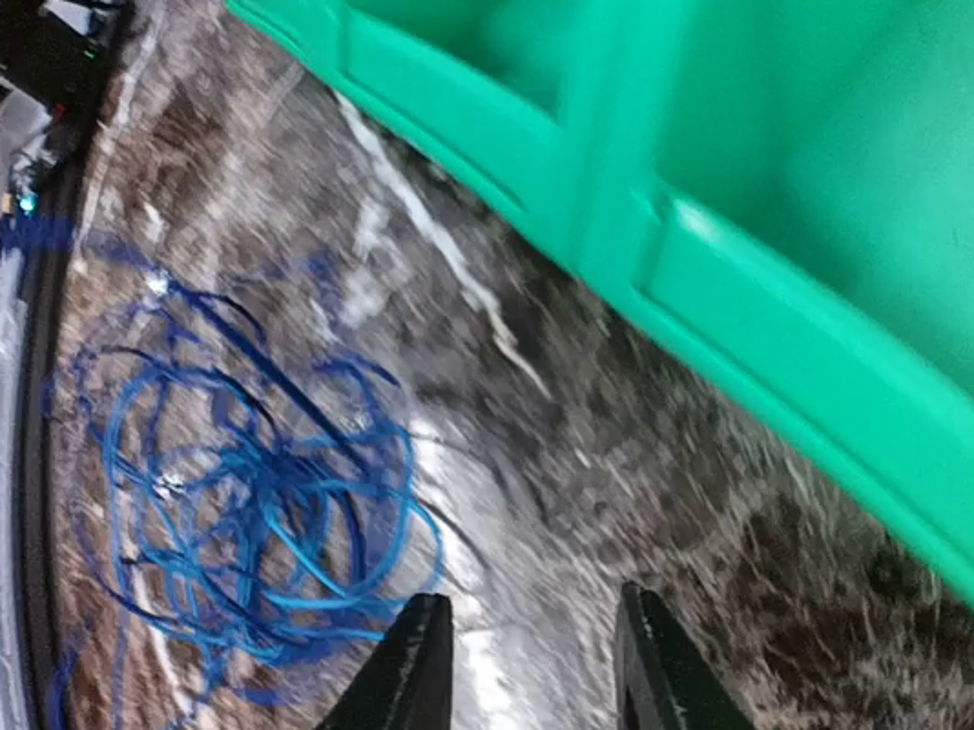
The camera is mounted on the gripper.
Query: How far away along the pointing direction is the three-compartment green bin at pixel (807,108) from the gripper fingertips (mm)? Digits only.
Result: 86
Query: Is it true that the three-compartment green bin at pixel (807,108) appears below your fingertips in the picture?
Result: no
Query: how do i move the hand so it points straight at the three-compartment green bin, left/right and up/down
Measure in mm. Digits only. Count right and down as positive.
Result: (+68, -70)
